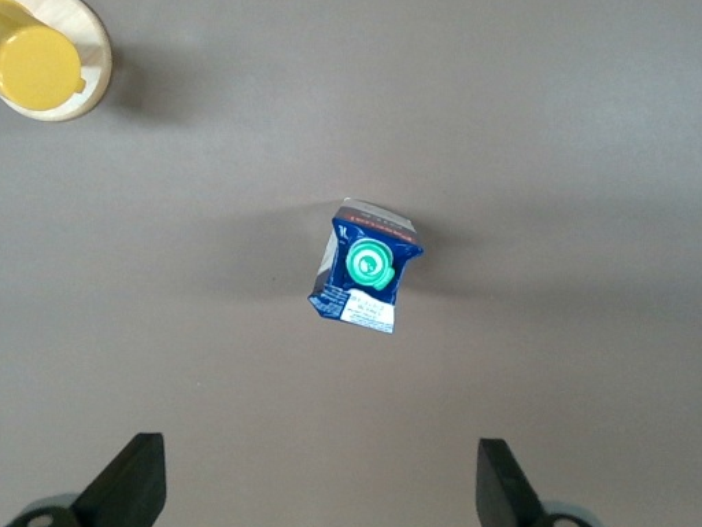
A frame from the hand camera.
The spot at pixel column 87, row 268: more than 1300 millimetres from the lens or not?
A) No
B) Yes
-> A) No
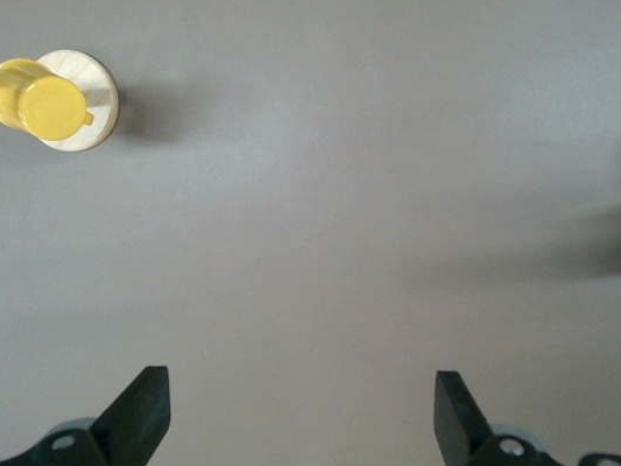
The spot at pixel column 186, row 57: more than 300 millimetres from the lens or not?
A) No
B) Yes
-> B) Yes
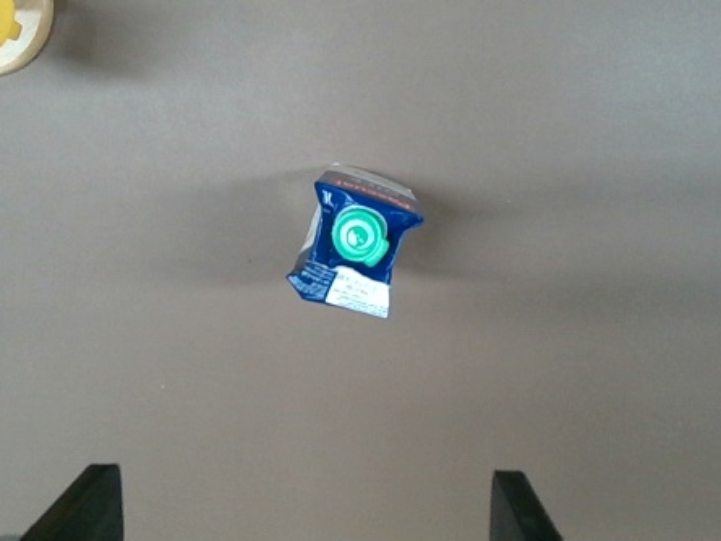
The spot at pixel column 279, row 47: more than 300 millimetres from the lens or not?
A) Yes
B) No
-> A) Yes
